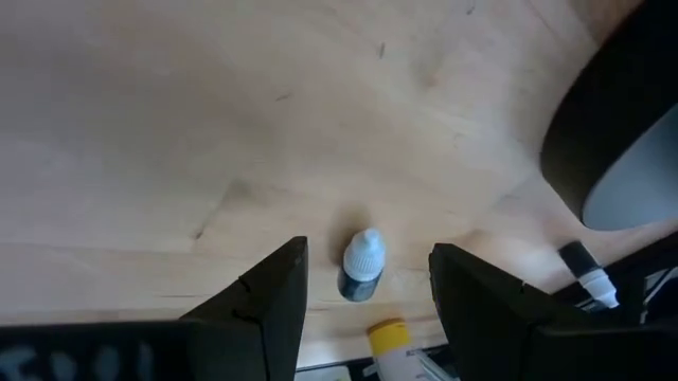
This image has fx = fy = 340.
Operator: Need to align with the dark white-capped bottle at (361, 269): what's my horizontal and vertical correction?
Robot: 0.2 centimeters left and 2.4 centimeters down
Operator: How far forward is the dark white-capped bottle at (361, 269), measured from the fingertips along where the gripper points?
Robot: 2.8 centimeters
